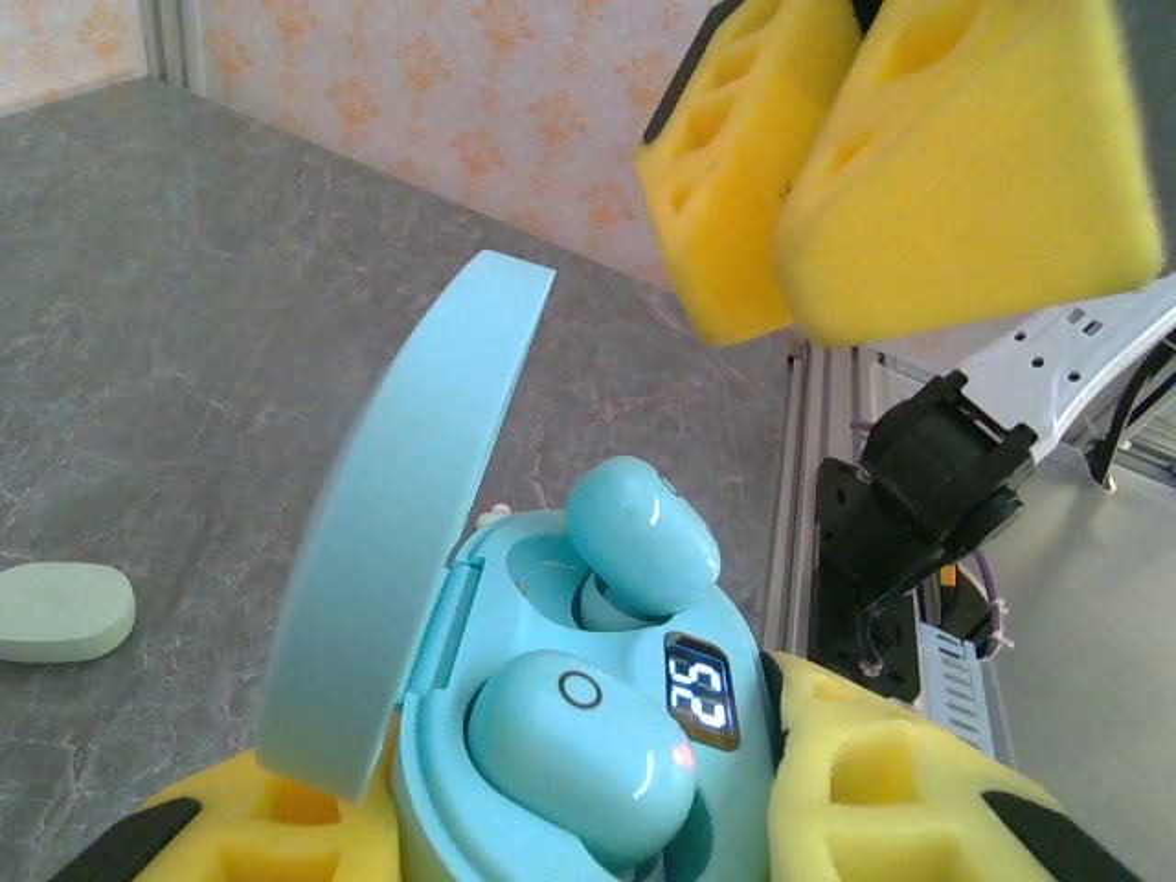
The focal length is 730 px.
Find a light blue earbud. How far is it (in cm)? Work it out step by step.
Location: (570, 743)
Edge pixels: (488, 683), (683, 821)
Span in the image = sqrt((683 - 488)^2 + (821 - 683)^2) = 239 px
Physical span ≈ 2.1 cm
Distance from the camera = focal length * physical span / span in the image = 730 * 2.1 / 239 = 6.4 cm
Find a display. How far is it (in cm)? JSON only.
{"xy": [701, 699], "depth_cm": 8.0}
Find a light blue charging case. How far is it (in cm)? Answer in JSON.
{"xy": [386, 629], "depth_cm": 5.7}
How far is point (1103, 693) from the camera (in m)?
0.489
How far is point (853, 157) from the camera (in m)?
0.076
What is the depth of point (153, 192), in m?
0.586
